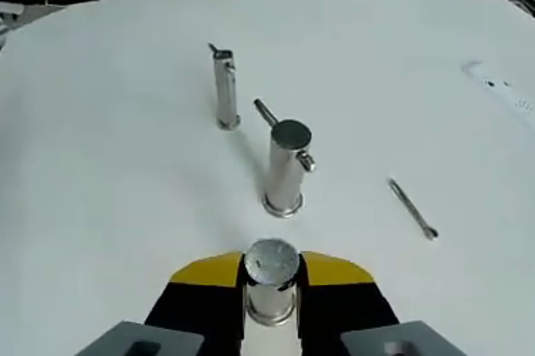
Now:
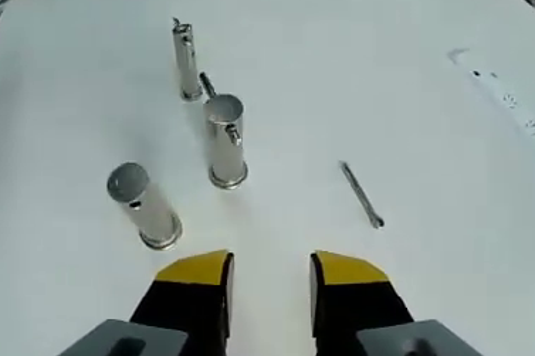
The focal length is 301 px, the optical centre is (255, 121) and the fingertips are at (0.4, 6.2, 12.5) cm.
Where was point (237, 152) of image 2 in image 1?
[299, 179]
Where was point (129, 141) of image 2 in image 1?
[166, 171]
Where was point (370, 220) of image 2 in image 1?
[424, 233]
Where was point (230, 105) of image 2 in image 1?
[299, 131]
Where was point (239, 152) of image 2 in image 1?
[300, 179]
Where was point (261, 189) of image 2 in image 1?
[316, 213]
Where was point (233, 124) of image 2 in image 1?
[303, 150]
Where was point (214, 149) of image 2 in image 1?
[274, 178]
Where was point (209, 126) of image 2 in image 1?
[276, 154]
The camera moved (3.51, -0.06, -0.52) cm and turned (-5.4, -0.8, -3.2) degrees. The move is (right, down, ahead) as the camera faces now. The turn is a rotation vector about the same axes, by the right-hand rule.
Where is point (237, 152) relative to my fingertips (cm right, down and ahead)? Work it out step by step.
In image 1: (299, 179)
Lens distortion: small
Corrected for the turn = (299, 179) rotated by (5.4, 0.8, 3.2) degrees = (300, 153)
Parallax in x = 300 − 237 = 63 px
Pixels from centre = 300 − 255 = 45 px
Depth = (focal length × move right − pixels from centre × move ahead) ÷ parallax = (301 × 3.51 − 45 × (-0.52)) ÷ 63 = (1056.51 − (-23.4)) ÷ 63 = 1079.91 ÷ 63 = 17.1 cm
Right of the camera = (x − centre x) × depth ÷ focal length = (237 − 255) × 17.1 ÷ 301 = -1.0 cm
Down from the camera = (y − centre y) × depth ÷ focal length = (152 − 121) × 17.1 ÷ 301 = 1.8 cm
Offset = (right, down, depth) − fingertips = (-1.0, 1.8, 17.1) − (0.4, 6.2, 12.5) = (-1.4, -4.4, 4.6) cm
Would closing now pinch that exact spot? no
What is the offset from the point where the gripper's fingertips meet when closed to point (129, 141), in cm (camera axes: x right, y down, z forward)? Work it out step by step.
In image 1: (166, 171)
Lens distortion: too large to triangulate
Depth ≈ 21.1 cm
Right of the camera ≈ -9.4 cm
Down from the camera ≈ 1.5 cm
Offset = (right, down, depth) − fingertips = (-9.4, 1.5, 21.1) − (0.4, 6.2, 12.5) = (-9.8, -4.7, 8.6) cm
Would closing now pinch that exact spot? no
